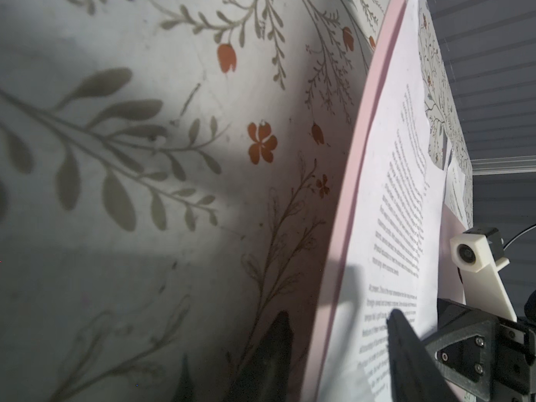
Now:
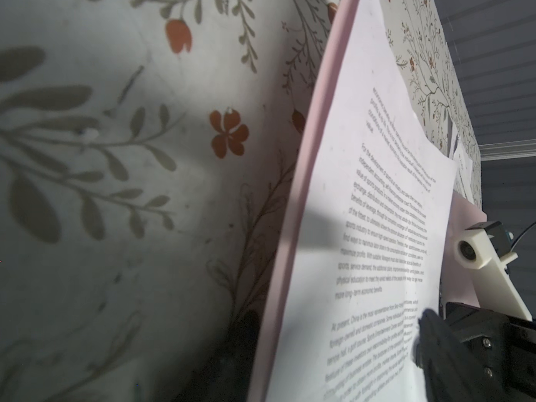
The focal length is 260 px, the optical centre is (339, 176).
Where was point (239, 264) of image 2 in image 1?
[265, 260]
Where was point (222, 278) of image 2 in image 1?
[253, 271]
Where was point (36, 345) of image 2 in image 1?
[115, 317]
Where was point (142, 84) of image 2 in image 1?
[198, 99]
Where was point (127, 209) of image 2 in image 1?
[184, 206]
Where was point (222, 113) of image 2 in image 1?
[257, 125]
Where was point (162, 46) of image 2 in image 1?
[214, 66]
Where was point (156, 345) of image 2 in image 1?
[200, 326]
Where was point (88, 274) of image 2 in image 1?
[153, 260]
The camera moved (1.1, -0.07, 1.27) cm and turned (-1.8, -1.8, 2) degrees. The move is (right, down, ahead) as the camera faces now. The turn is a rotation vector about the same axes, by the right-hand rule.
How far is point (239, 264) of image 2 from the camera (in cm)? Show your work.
In image 1: (265, 260)
Lens distortion: small, but non-square pixels can throw off triangulation
Estimated depth ≈ 9.5 cm
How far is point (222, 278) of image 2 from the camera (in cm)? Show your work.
In image 1: (253, 271)
Lens distortion: small, but non-square pixels can throw off triangulation
Estimated depth ≈ 8.9 cm
